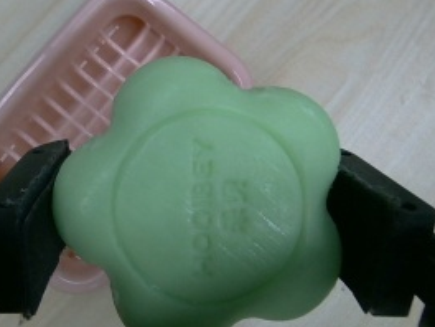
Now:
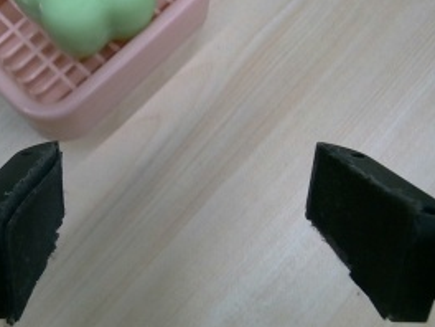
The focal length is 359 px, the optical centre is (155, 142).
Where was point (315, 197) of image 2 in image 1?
on the gripper
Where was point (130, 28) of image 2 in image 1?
hidden
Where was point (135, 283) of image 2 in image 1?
out of view
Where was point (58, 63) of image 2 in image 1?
hidden
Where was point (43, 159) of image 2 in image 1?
on the gripper
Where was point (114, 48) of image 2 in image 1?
hidden
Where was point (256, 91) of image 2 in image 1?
hidden
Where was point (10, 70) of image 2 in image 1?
hidden
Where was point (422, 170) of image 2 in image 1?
out of view
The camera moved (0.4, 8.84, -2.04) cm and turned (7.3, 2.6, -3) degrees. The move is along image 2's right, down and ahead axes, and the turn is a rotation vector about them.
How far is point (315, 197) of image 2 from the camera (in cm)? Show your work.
Match in image 1: it moves with the camera, so can't triangulate
Depth ≈ 9.4 cm
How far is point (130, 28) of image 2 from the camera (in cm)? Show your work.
Match in image 1: hidden, so can't triangulate
Depth ≈ 16.0 cm
